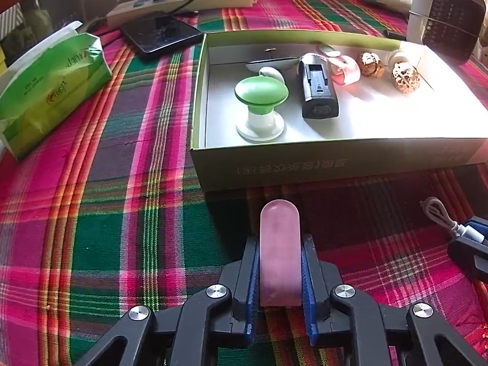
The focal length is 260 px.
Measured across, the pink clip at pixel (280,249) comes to 1.7 centimeters.
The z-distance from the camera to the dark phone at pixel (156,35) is 25.1 centimeters.
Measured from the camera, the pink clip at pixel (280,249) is 10.4 centimeters away.
